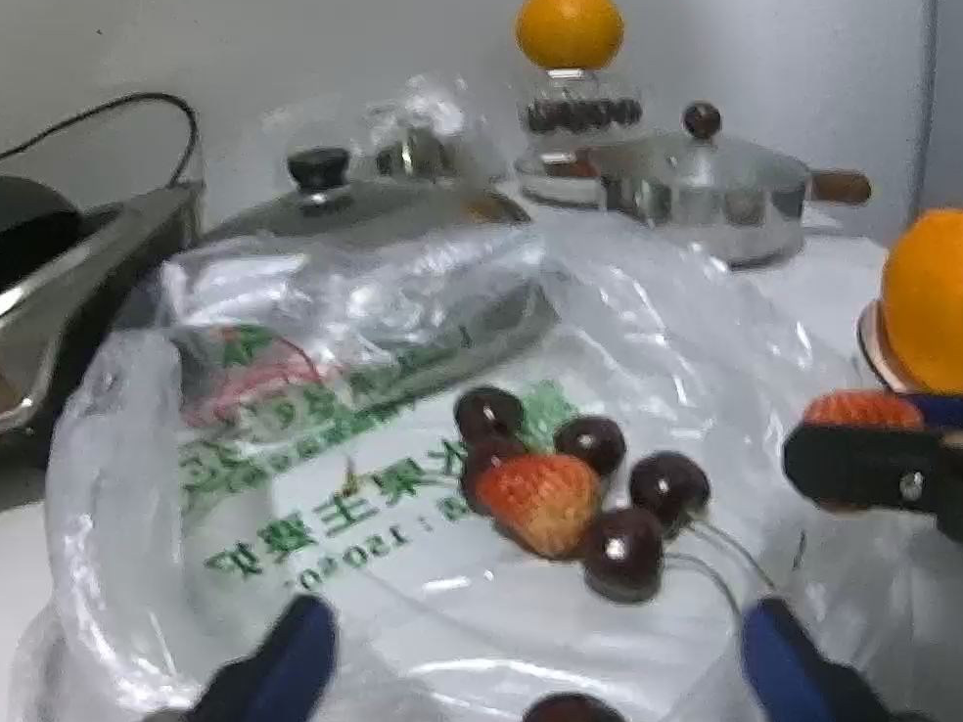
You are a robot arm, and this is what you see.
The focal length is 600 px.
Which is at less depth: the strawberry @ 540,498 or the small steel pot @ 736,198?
The strawberry
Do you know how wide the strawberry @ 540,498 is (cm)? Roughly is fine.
Around 3 cm
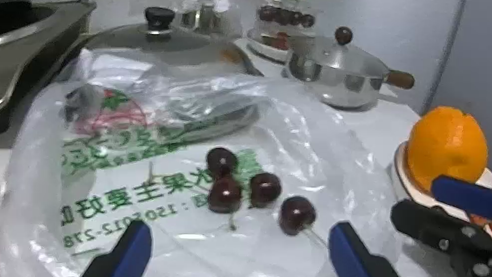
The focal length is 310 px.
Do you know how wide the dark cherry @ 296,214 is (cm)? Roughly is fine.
Around 3 cm
